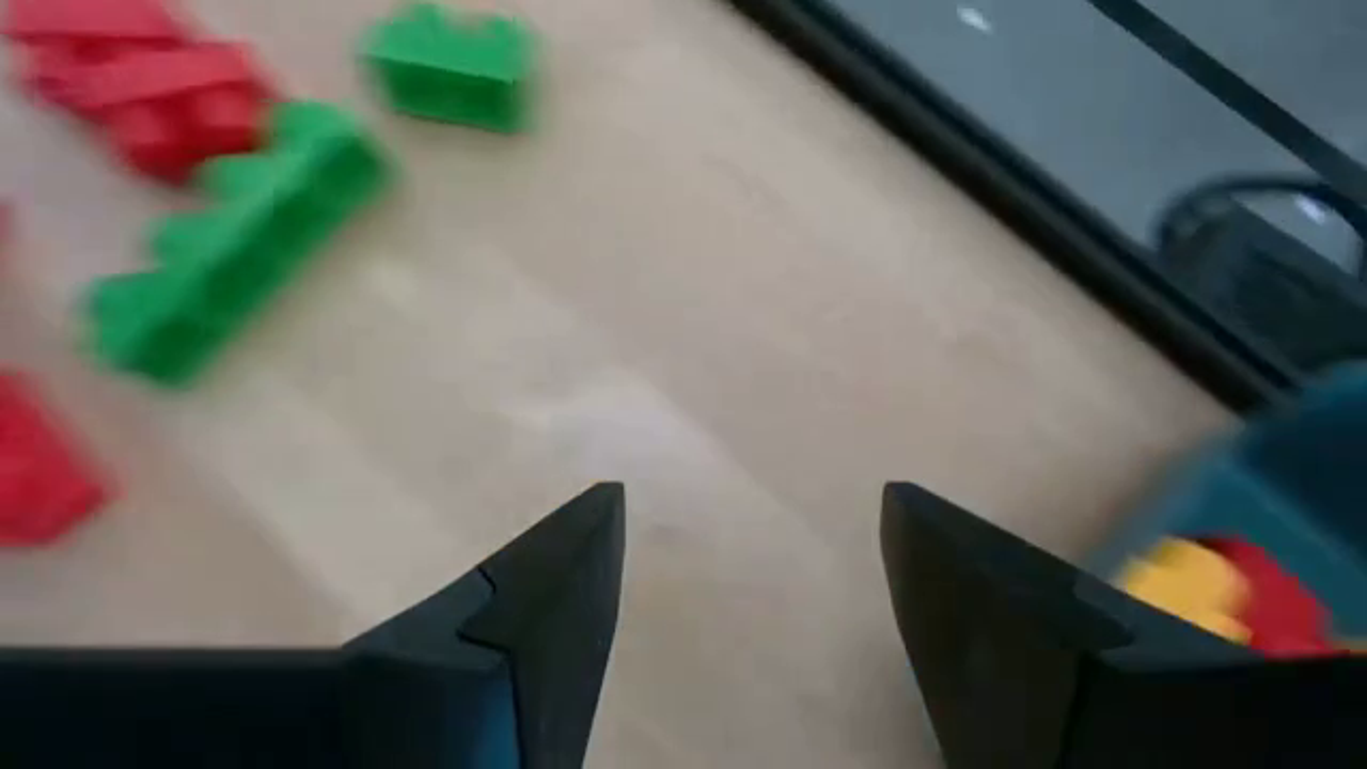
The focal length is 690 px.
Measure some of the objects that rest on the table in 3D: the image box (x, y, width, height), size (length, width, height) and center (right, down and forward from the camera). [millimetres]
- green toy block: [88, 103, 303, 284]; [120, 42, 32]; [-172, -57, 267] mm

